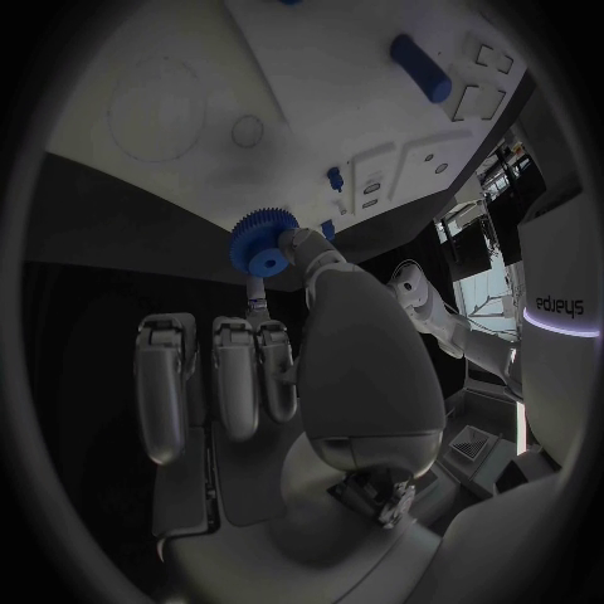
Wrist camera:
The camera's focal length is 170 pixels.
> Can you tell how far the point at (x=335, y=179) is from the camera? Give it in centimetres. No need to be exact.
16cm
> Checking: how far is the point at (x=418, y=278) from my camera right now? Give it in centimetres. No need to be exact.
30cm
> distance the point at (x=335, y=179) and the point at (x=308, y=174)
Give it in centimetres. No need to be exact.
3cm
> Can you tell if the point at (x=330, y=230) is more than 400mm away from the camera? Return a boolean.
false
